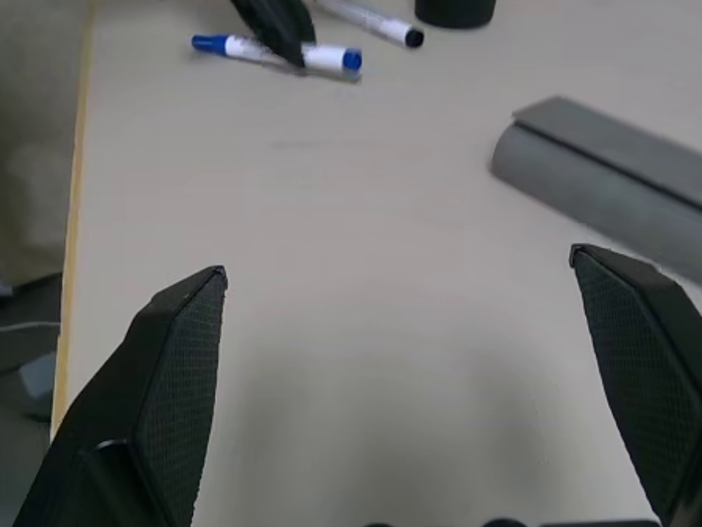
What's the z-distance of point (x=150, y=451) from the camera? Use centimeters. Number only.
8.5

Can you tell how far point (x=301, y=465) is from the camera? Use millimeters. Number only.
187

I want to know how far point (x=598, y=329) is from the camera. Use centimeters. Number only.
11.7

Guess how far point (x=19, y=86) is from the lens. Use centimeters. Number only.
116.3

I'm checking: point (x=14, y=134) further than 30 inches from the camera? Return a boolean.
True

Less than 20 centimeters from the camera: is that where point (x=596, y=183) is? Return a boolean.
False

